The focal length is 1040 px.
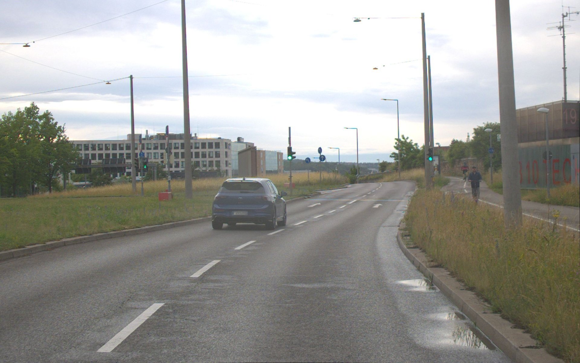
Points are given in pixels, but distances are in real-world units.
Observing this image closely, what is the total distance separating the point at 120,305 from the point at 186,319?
4.97 feet

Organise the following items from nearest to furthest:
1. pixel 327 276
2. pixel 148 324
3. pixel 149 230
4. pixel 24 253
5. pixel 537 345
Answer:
pixel 537 345
pixel 148 324
pixel 327 276
pixel 24 253
pixel 149 230

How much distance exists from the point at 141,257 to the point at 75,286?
4.16 m

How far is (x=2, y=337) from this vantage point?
29.8ft

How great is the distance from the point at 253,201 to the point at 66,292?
15.5 meters

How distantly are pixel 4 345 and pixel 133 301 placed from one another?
283 centimetres

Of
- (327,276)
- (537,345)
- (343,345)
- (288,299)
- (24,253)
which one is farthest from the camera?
(24,253)

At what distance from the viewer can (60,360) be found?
314 inches

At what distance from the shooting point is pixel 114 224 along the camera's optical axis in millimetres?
24732

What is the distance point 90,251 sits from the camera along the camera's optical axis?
18.2m

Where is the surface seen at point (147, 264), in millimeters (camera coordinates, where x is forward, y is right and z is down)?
(15716, -2129, 1309)

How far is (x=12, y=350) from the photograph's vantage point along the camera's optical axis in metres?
8.43

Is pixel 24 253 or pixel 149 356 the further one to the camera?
pixel 24 253

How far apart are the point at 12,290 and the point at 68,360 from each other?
4.76 metres

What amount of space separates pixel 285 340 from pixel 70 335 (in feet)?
6.27

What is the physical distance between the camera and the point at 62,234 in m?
20.9

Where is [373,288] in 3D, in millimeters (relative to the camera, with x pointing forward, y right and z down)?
(12902, 1061, 1367)

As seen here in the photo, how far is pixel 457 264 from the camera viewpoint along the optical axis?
14.2 meters

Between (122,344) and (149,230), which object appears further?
(149,230)

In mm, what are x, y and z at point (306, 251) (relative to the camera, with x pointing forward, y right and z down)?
(18578, 334, 1317)

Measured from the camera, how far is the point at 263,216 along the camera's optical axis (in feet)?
90.6

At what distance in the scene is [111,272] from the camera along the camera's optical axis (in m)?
14.5

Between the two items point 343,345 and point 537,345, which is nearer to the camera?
point 537,345
